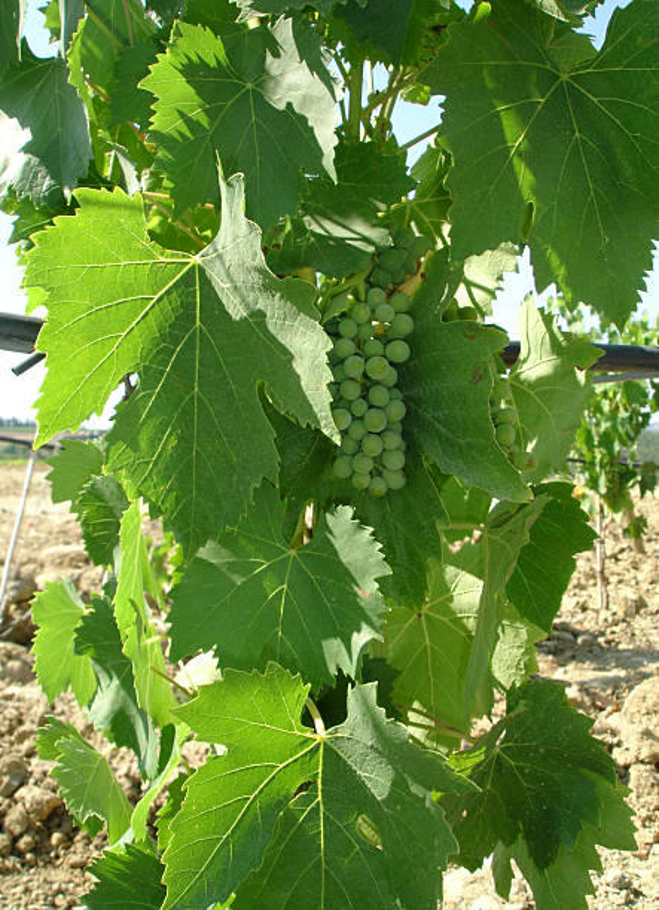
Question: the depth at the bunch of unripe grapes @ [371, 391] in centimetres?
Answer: about 62.1 cm

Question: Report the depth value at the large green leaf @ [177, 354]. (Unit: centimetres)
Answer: about 59.2 cm

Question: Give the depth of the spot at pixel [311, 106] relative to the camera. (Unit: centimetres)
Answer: about 60.3 cm

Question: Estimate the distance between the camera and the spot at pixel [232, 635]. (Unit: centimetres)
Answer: about 62.8 cm

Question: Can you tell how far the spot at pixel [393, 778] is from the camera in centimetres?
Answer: about 59.4 cm

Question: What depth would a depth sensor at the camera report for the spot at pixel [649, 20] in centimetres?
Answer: about 60.6 cm

